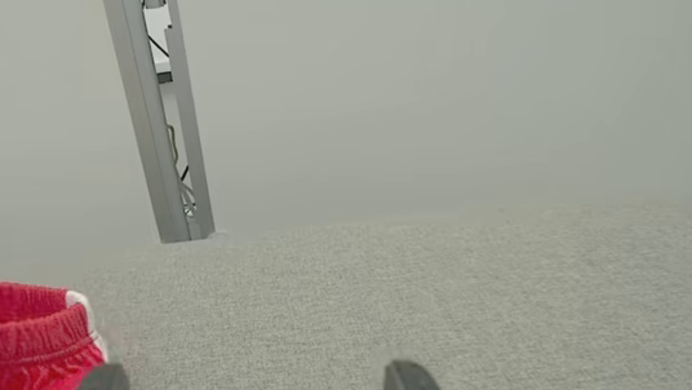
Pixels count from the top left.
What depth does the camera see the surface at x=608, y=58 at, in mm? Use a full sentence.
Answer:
Relative to the camera, the surface at x=608, y=58 sits at a depth of 748 mm.
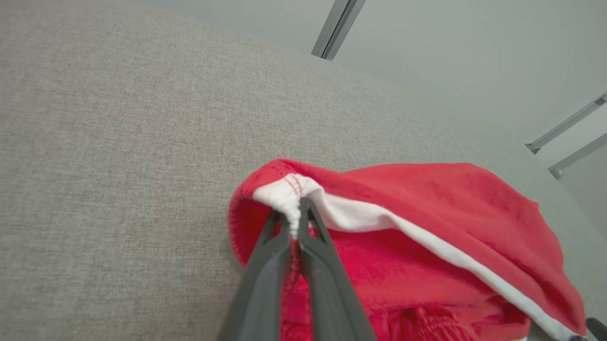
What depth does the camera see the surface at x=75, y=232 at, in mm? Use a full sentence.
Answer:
Relative to the camera, the surface at x=75, y=232 sits at a depth of 111 mm.
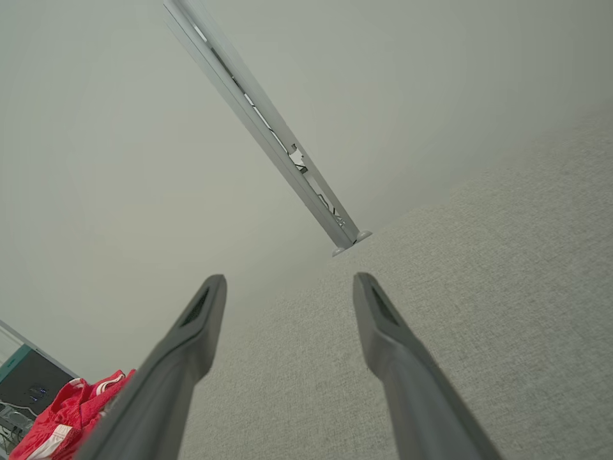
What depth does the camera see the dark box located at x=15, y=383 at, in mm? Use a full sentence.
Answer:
Relative to the camera, the dark box located at x=15, y=383 sits at a depth of 1472 mm.
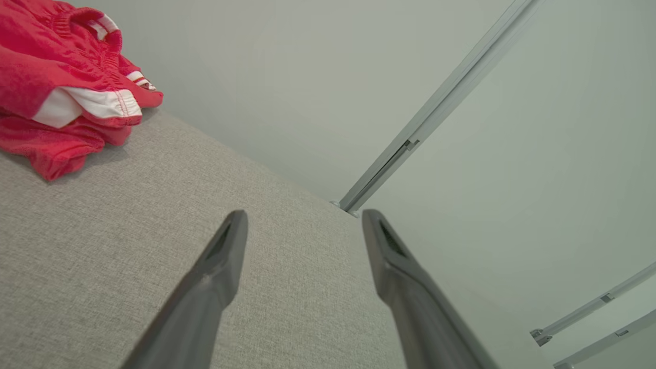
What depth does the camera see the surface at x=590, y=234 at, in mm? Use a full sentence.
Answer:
Relative to the camera, the surface at x=590, y=234 sits at a depth of 924 mm.
